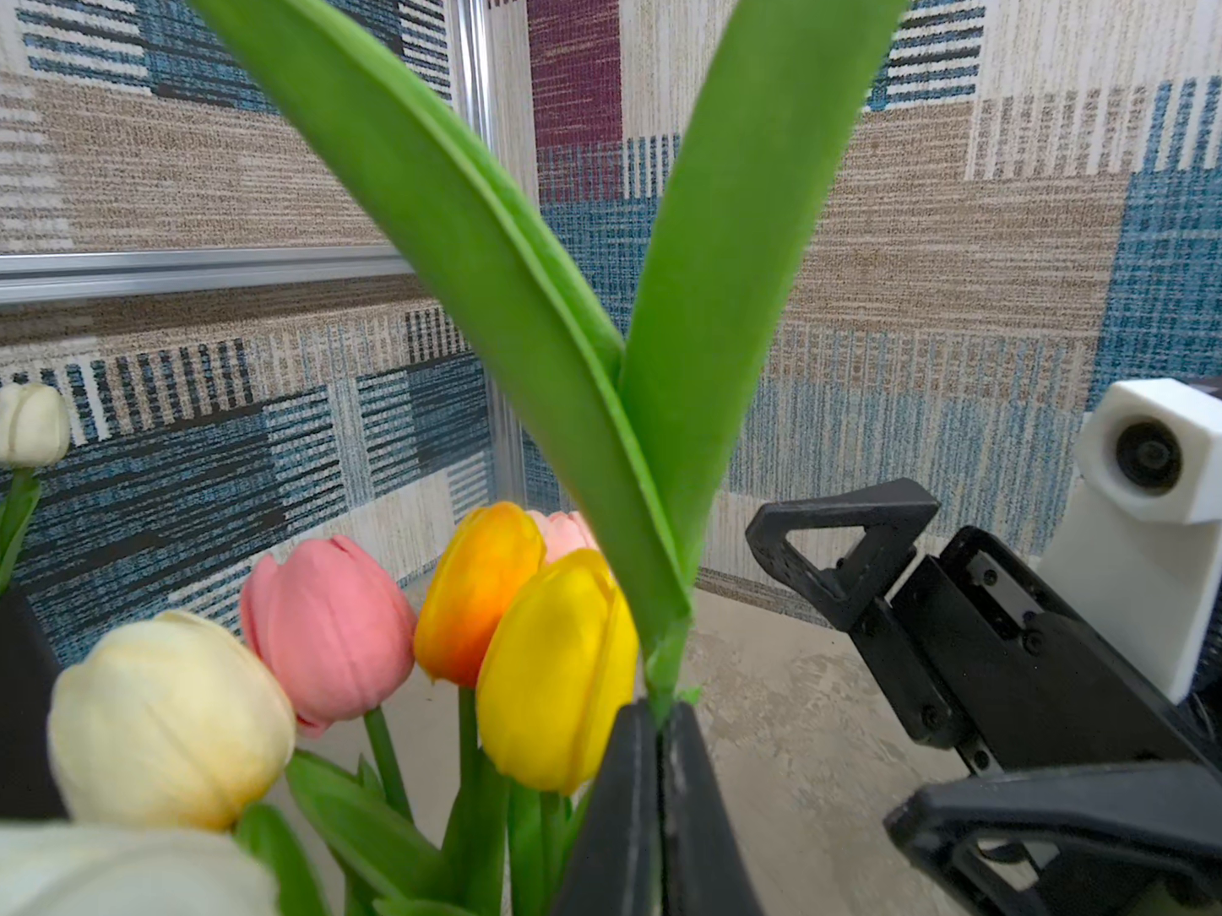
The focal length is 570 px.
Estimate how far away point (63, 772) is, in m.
0.104
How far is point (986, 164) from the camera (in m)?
0.505
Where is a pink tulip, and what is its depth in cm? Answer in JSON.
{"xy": [327, 619], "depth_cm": 13.1}
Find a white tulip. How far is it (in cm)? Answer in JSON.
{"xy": [170, 713], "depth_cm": 10.8}
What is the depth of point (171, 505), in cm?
51.8
